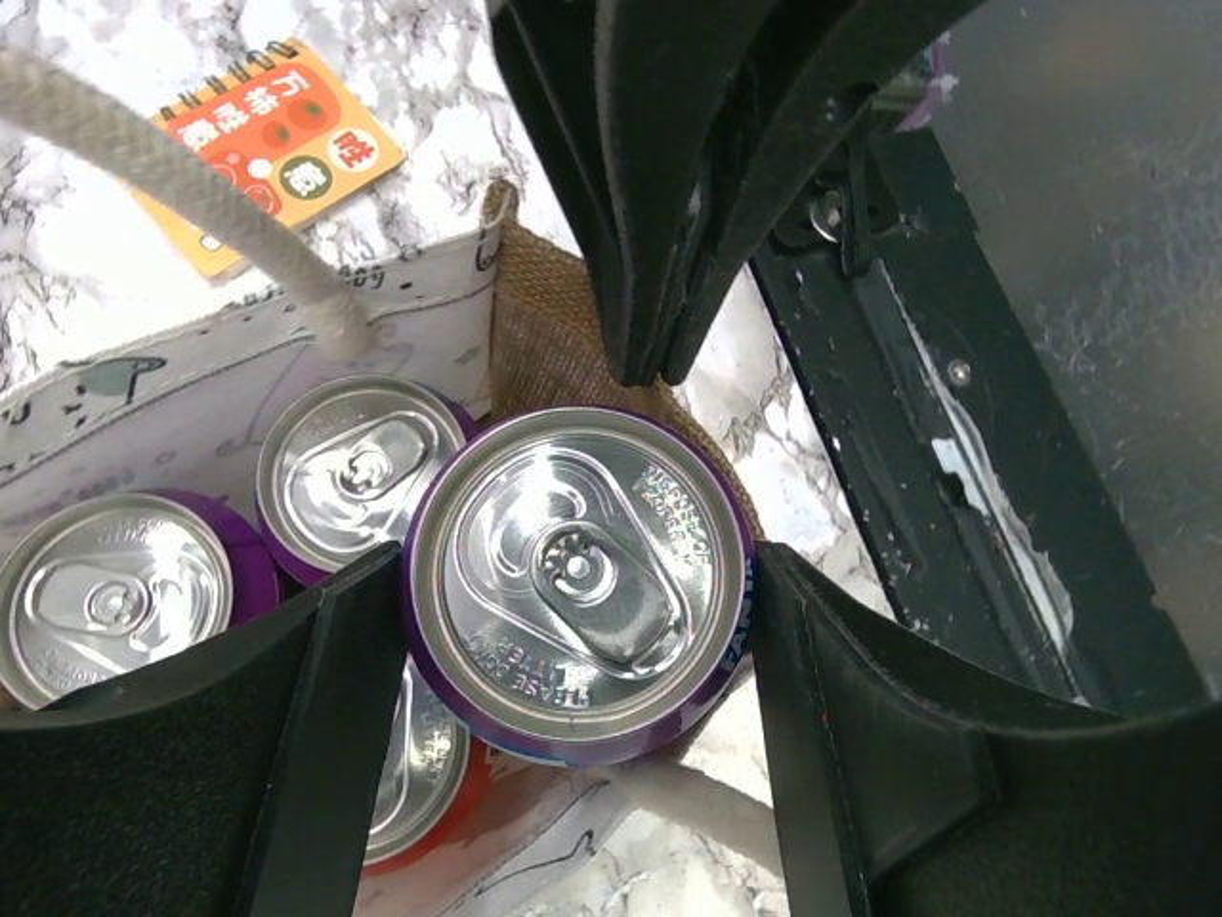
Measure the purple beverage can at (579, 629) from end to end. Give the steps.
Physical span: about 5.8 cm
Endpoints: (579, 407), (579, 765)
Span in pixels = 765 - 407 = 358 px
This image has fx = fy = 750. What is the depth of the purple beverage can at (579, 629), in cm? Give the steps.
Distance = focal length * physical span / span in pixels = 750 * 5.8 / 358 = 12.2 cm
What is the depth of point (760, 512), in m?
0.33
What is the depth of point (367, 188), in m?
0.35
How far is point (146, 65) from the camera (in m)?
0.35
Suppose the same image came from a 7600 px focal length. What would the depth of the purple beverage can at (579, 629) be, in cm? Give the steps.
Distance = focal length * physical span / span in pixels = 7600 * 5.8 / 358 = 123.1 cm
